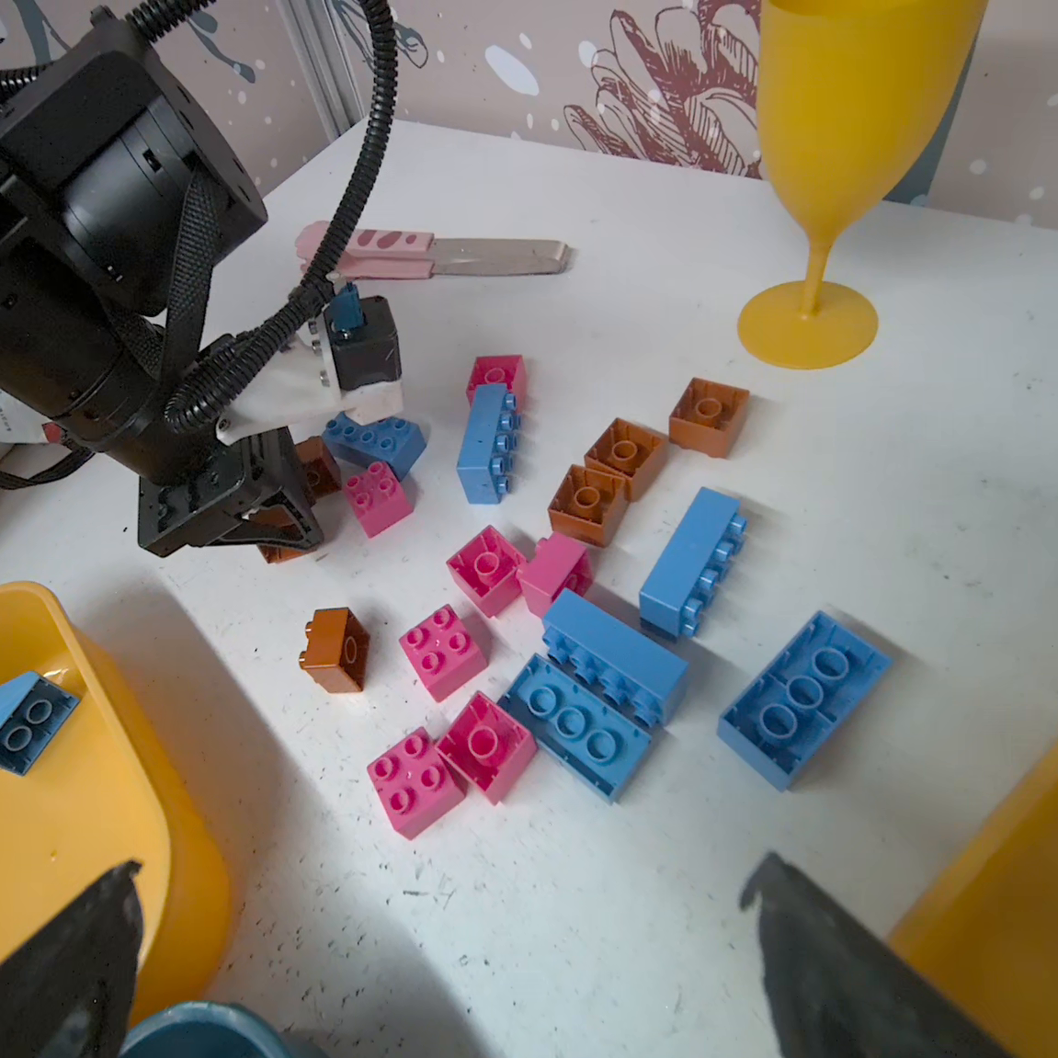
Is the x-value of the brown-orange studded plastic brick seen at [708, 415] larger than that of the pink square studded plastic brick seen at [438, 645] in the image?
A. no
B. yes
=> B
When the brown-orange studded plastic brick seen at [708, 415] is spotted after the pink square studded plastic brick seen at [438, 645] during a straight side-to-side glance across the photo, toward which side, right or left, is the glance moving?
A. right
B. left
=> A
